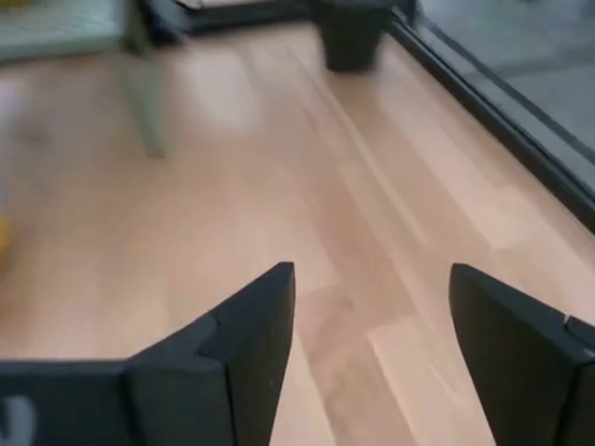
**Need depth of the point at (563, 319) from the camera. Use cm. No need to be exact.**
~7 centimeters

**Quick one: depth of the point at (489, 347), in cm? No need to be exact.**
~8 centimeters

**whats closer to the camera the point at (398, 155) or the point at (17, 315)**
The point at (17, 315)

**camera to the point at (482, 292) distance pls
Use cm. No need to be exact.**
~8 centimeters

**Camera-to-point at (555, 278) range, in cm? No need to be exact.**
~33 centimeters

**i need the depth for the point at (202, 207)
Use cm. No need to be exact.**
~44 centimeters

